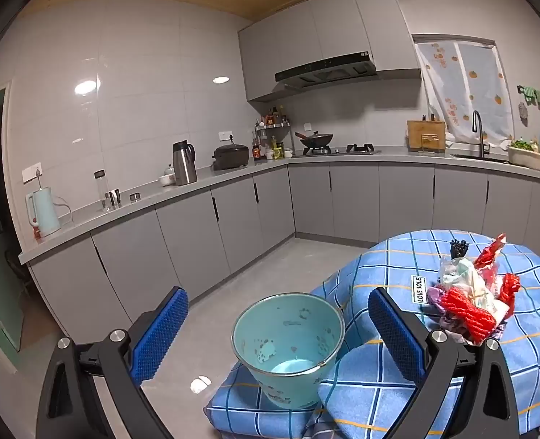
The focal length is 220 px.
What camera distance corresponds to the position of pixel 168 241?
118.0cm

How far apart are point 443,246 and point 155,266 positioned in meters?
1.321

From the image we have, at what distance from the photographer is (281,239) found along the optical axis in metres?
2.037

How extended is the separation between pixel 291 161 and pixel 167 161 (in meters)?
1.069

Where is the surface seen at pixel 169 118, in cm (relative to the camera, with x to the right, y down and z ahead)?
(-85.2, -85.3, 161.5)

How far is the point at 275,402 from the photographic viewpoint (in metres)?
0.381

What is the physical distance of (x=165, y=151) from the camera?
1653mm

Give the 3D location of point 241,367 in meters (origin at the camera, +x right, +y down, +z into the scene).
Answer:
(-0.086, 0.419, 0.535)

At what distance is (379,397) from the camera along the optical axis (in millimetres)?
233

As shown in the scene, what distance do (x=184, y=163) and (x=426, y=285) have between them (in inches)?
50.94

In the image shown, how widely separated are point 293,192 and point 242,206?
61.7cm

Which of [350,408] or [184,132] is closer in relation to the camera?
[350,408]

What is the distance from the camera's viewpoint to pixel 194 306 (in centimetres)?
138.4

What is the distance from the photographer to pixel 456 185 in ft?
3.704

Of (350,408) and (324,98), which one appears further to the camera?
(324,98)

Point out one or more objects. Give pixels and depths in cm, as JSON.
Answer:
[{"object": "grey floor", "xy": [241, 279], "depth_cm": 166.8}, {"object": "teal metal bucket", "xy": [290, 346], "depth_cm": 52.6}]

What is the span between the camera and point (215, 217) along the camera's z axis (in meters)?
1.439

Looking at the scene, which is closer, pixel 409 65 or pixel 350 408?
pixel 350 408
